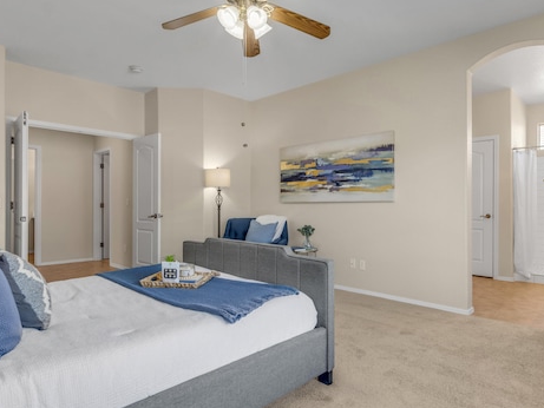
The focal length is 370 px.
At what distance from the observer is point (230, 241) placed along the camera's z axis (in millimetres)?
3047

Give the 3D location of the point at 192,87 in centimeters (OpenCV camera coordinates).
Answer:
(-107, -161, 522)

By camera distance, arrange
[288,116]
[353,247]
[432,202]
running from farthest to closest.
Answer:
[288,116]
[353,247]
[432,202]

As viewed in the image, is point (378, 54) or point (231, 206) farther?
point (231, 206)

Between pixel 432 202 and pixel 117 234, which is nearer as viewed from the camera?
pixel 432 202

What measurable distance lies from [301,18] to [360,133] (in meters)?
2.19

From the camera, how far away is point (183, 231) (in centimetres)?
525

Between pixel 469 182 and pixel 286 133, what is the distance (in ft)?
8.75

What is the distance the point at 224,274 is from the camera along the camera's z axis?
282cm

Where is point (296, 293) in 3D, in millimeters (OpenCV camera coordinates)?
(150, 518, 2150)

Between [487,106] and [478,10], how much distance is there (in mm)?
2556

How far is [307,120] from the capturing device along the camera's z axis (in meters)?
5.05

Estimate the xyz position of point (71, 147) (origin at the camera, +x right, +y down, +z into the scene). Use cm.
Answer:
(-360, -102, 706)

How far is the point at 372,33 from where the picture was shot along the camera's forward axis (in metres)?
3.44

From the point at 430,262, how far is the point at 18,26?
14.8 feet

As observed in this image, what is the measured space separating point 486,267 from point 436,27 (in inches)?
140

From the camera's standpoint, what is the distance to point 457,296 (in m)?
3.53

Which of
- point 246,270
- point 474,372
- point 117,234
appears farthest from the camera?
point 117,234

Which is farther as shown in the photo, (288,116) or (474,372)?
(288,116)

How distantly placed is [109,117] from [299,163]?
2.64 metres

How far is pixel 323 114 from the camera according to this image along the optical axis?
15.9ft

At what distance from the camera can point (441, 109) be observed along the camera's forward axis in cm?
365

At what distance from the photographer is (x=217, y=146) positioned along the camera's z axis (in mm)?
5455
